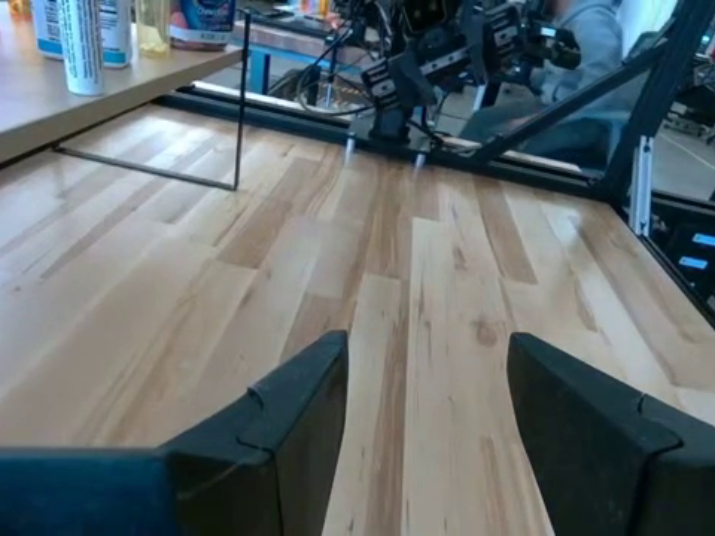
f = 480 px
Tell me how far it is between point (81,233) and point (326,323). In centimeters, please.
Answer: Close to 22.7 cm.
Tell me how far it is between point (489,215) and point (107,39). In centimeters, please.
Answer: Close to 44.8 cm.
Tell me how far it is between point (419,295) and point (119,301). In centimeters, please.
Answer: Close to 23.6 cm.
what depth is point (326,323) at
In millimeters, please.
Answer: Its depth is about 374 mm.
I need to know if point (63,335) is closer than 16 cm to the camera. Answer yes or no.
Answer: No
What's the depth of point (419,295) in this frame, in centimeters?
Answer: Approximately 42.8 cm.
